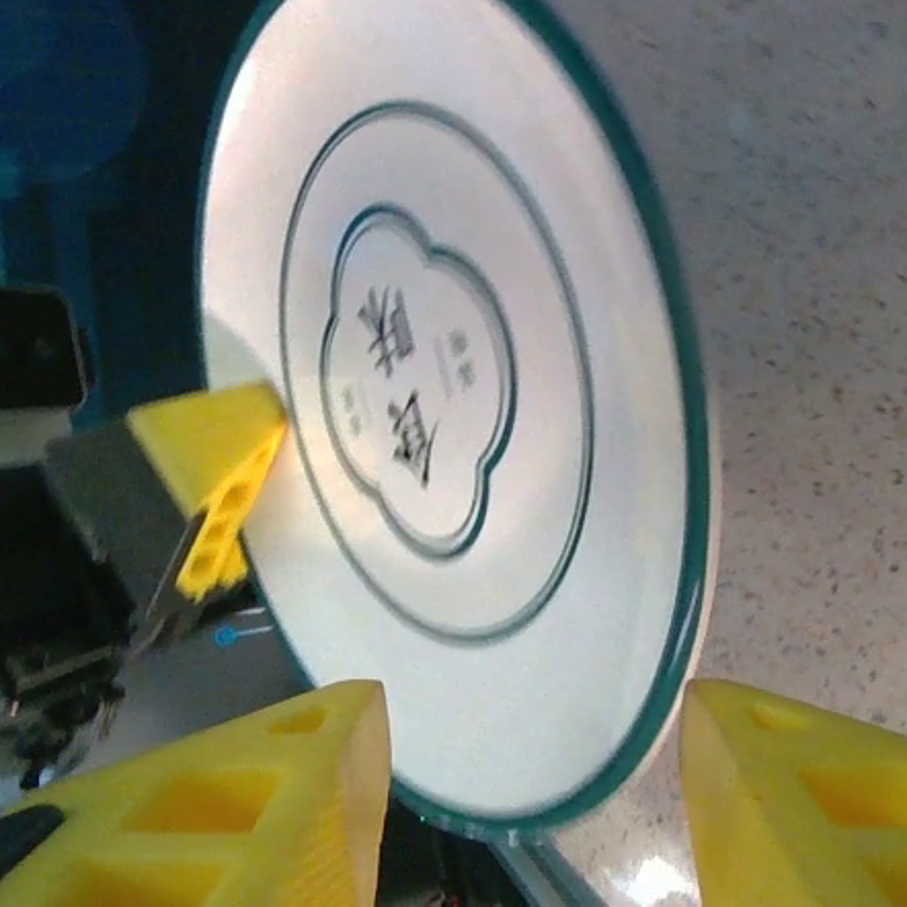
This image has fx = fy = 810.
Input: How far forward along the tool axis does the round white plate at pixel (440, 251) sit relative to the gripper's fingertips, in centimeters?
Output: 9 cm
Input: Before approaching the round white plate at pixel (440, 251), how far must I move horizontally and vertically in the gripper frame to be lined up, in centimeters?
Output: 2 cm left, then 3 cm up
